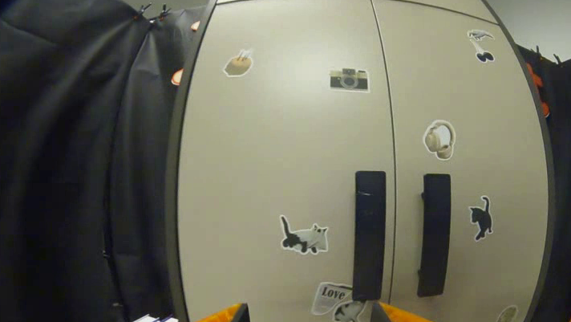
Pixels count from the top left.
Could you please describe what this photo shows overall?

The photo shows a pale cabinet with two doors, each with a long black handle, and several stickers stuck on them, including cats, a camera and headphones. Dark sheeting hangs beside the cabinet. Orange-tipped parts, probably the gripper's fingers, poke in at the bottom edge.

the depth at pixel (488, 120)? Round it.

0.24 m

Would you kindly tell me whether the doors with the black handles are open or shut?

They are shut.

